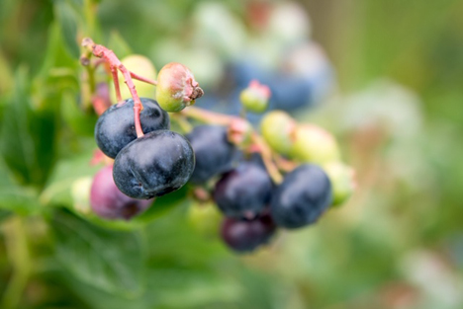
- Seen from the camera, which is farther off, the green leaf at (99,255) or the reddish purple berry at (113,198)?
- the green leaf
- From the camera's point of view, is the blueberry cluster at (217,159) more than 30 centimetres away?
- no
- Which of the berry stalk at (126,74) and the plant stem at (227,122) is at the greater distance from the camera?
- the plant stem
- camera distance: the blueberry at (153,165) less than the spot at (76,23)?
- yes
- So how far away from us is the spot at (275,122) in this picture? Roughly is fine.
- approx. 19 centimetres
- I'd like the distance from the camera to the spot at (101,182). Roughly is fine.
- approx. 17 centimetres
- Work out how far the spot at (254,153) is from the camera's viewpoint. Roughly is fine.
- approx. 19 centimetres
